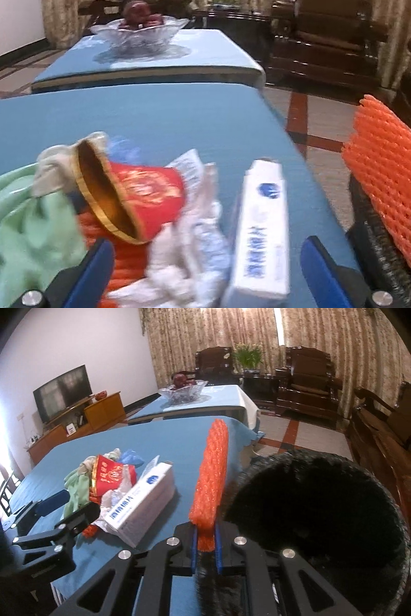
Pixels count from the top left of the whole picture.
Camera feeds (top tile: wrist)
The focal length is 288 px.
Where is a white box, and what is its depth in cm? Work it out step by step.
Location: (260, 235)
Endpoints: (235, 241), (289, 253)
Span in the image = sqrt((289 - 235)^2 + (253 - 241)^2) = 55 px
Physical span ≈ 3.3 cm
Depth = focal length * physical span / span in the image = 288 * 3.3 / 55 = 17.3 cm
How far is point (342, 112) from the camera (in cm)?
167.3
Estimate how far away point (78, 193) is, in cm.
19.2
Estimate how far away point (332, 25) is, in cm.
203.0
